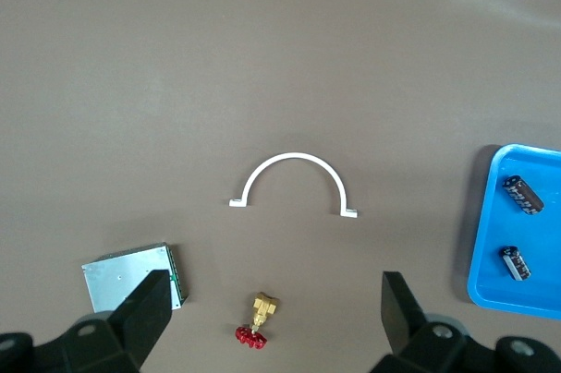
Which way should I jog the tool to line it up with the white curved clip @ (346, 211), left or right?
Right.

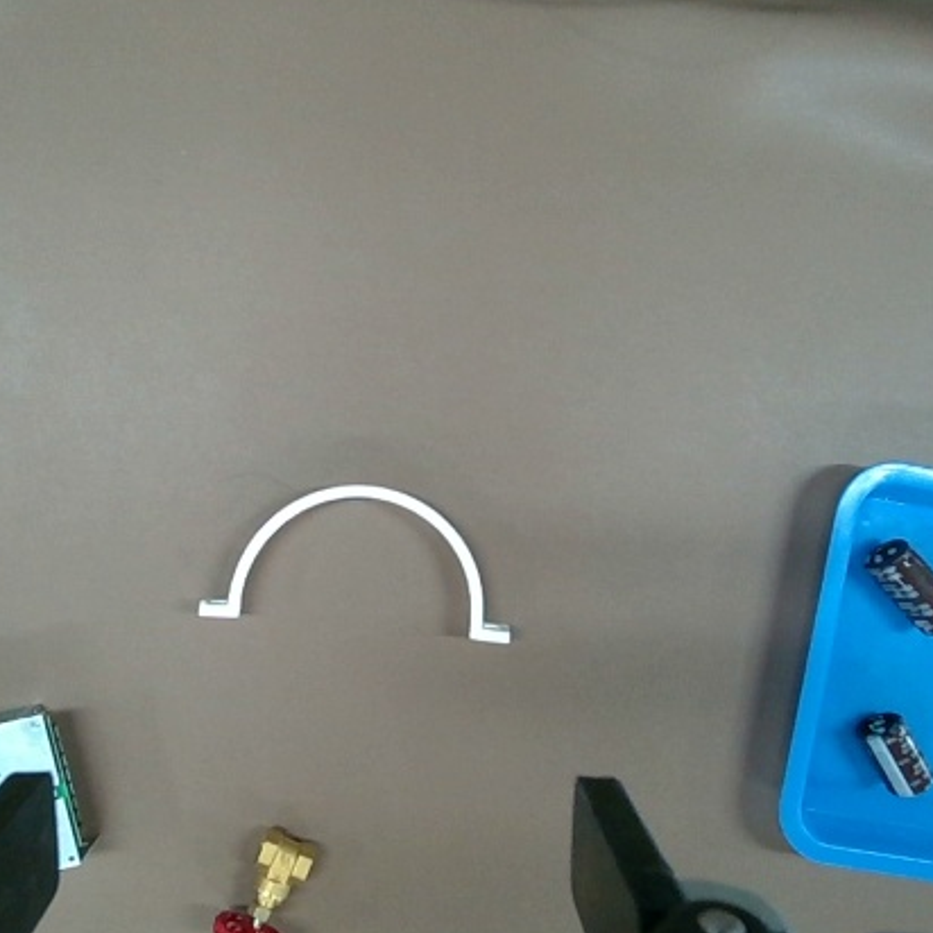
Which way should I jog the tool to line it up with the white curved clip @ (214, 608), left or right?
Left.

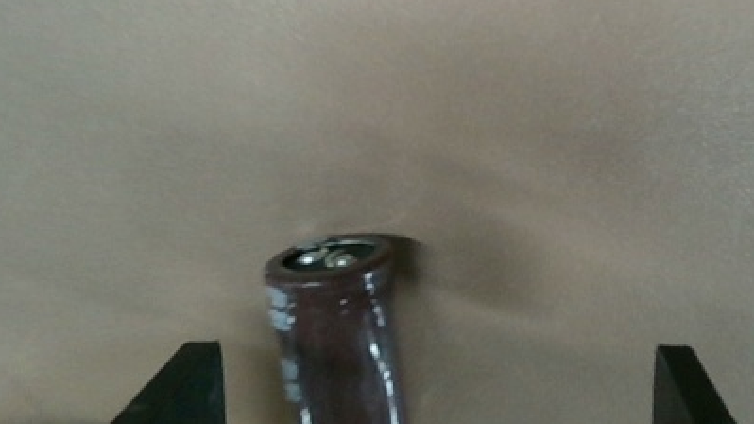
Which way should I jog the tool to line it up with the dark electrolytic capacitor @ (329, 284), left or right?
Left.

